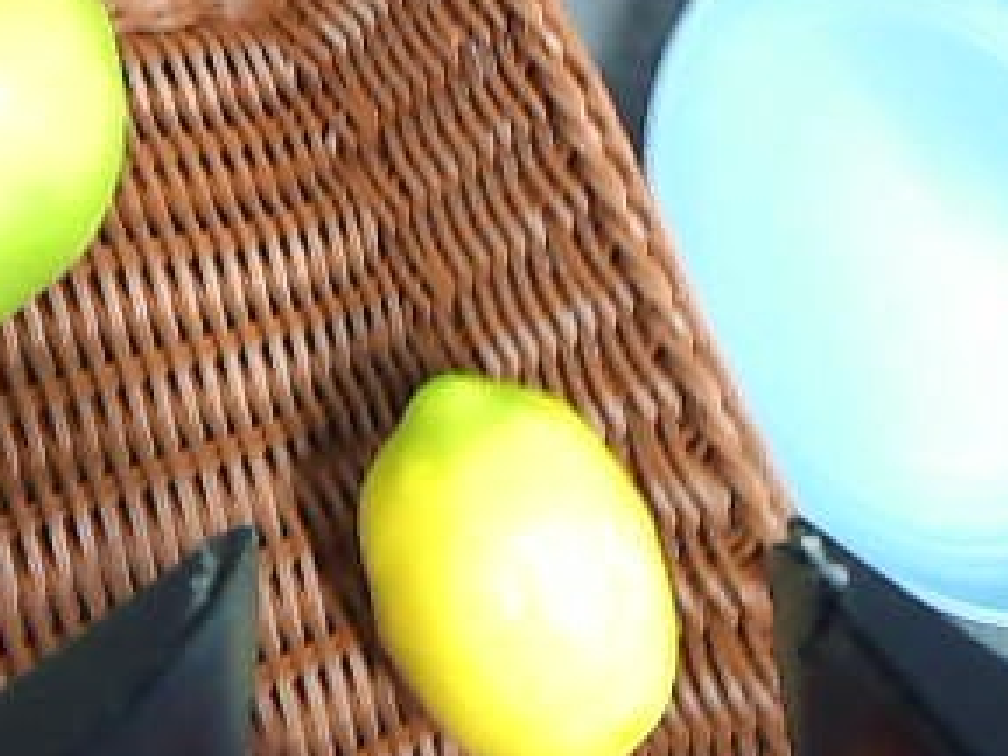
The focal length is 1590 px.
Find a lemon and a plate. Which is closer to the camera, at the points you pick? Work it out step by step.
Lemon: at (519, 575), depth ≈ 27.8 cm
Plate: at (950, 257), depth ≈ 46.4 cm
Depths: 27.8 < 46.4
Closer to the camera: lemon
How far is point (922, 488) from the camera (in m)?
0.426
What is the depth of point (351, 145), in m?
0.362
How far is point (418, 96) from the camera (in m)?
0.352
